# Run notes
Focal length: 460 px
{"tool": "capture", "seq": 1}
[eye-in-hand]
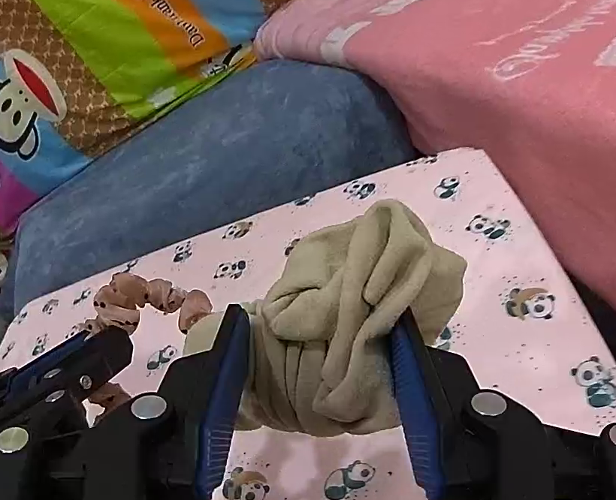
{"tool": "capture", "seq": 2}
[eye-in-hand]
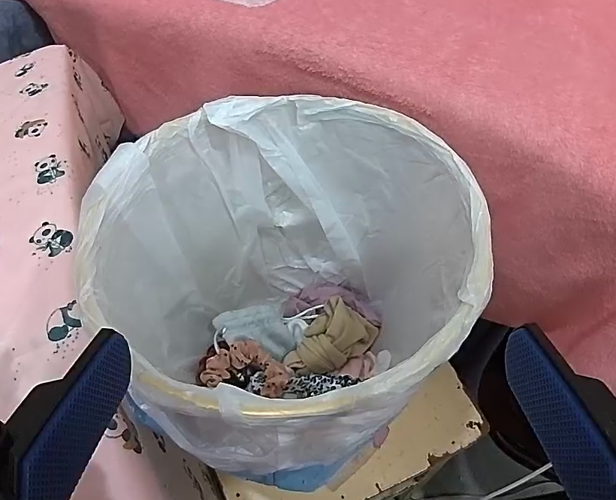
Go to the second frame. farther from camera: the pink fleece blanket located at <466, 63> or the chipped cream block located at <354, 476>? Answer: Looks like the chipped cream block.
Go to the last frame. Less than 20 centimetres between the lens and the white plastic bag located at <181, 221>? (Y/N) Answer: N
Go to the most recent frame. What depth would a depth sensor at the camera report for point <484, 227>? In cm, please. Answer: The camera is 24.3 centimetres from point <484, 227>.
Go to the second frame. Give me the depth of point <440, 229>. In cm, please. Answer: Roughly 31.3 centimetres.
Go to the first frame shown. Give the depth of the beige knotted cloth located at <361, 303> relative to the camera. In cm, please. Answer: 11.5 centimetres or so.
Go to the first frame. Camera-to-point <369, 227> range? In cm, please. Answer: Looks like 12.3 centimetres.
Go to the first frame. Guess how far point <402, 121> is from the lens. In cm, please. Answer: Depth: 75.1 centimetres.
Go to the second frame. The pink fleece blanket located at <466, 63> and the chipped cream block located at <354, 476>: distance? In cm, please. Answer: Approximately 36.7 centimetres.
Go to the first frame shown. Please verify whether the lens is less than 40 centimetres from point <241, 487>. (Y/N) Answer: Y
